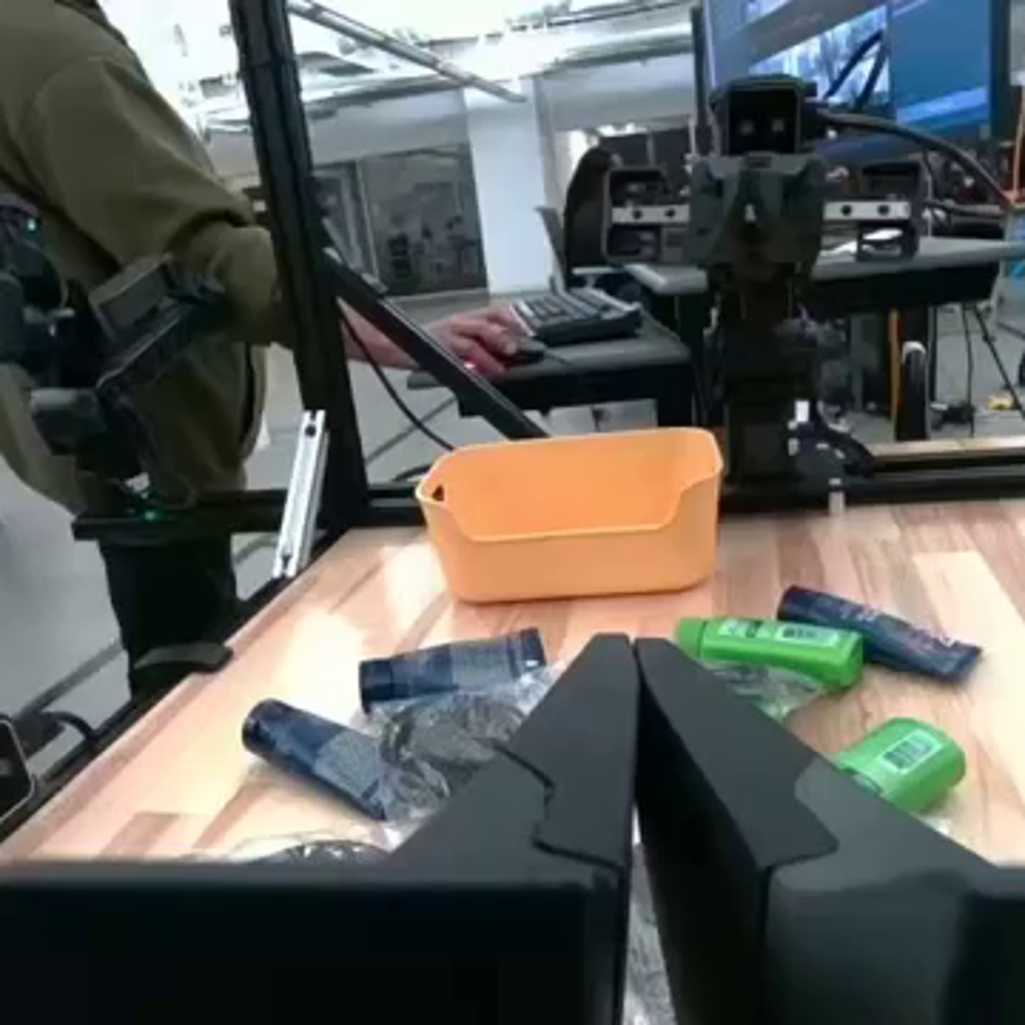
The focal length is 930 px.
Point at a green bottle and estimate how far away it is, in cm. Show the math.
Position in the image: (818, 653)
Edges: (678, 628), (862, 665)
Span in pixels = √((862 − 678)² + (665 − 628)²) = 188 px
Real span ≈ 9.8 cm
Depth = focal length × real span / span in pixels = 930 × 9.8 / 188 = 48.5 cm
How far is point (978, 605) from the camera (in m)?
0.552
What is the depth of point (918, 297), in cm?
117.0
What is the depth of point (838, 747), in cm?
43.1
